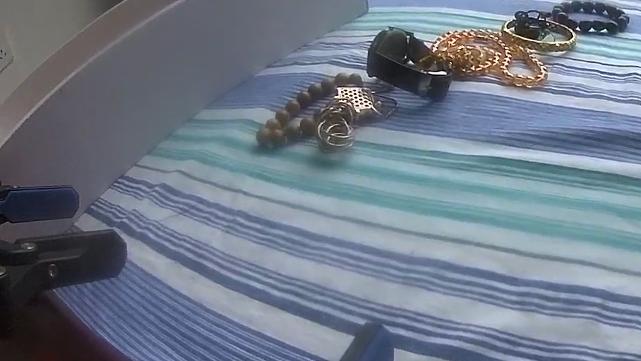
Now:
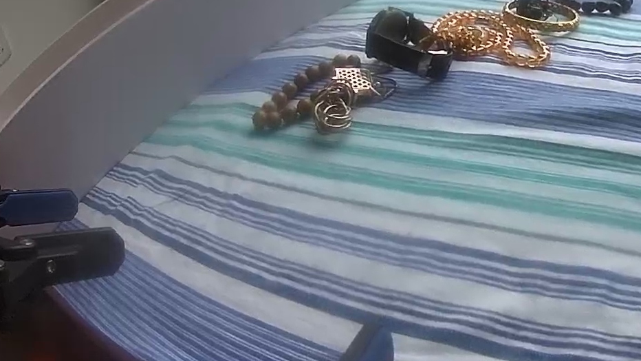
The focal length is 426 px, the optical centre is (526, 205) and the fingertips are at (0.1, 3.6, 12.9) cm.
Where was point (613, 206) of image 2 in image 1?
[608, 226]
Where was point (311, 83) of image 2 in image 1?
[314, 101]
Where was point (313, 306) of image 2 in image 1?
[318, 322]
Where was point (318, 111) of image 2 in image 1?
[321, 130]
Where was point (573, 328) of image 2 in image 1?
[568, 345]
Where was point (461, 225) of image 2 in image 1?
[461, 245]
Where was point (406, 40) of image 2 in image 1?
[406, 59]
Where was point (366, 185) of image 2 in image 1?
[369, 204]
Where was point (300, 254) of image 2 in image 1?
[305, 271]
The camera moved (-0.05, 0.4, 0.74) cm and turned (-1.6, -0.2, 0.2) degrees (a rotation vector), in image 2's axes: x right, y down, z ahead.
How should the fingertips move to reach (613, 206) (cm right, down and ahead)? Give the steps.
Same point in image 1: (608, 226)
Lens distortion: small
Corrected for the turn = (608, 226) rotated by (1.6, 0.2, -0.2) degrees = (610, 214)
Shift in y = 214 - 206 = 8 px, too small to triangulate
Estimated depth ≈ 20.0 cm
Right of the camera = (x - centre x) × depth / focal length = (613 - 526) × 20.0 / 426 = 4.1 cm
Down from the camera = (y - centre y) × depth / focal length = (206 - 205) × 20.0 / 426 = 0.0 cm
From the fingertips = (right, down, depth) - fingertips = (4.1, 0.0, 20.0) - (0.1, 3.6, 12.9) = (4.0, -3.6, 7.1) cm
Between the fingers? no
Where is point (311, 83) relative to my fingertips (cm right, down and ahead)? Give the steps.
Same point in image 1: (314, 101)
Lens distortion: too large to triangulate
Estimated depth ≈ 27.2 cm
Right of the camera ≈ -15.5 cm
Down from the camera ≈ -8.9 cm
From the fingertips = (right, down, depth) - fingertips = (-15.5, -8.9, 27.2) - (0.1, 3.6, 12.9) = (-15.6, -12.5, 14.3) cm
Between the fingers? no
